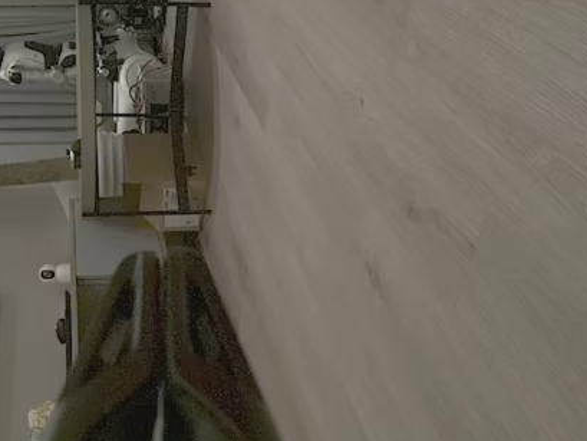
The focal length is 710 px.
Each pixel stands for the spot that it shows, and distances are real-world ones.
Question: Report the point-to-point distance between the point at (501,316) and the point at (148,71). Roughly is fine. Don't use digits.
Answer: Two hundred fifty-seven centimetres

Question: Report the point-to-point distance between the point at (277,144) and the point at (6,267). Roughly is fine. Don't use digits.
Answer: One hundred seventy-seven centimetres

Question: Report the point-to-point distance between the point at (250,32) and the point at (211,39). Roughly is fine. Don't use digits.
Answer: Fifty-eight centimetres

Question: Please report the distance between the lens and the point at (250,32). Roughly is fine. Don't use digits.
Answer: Two hundred centimetres

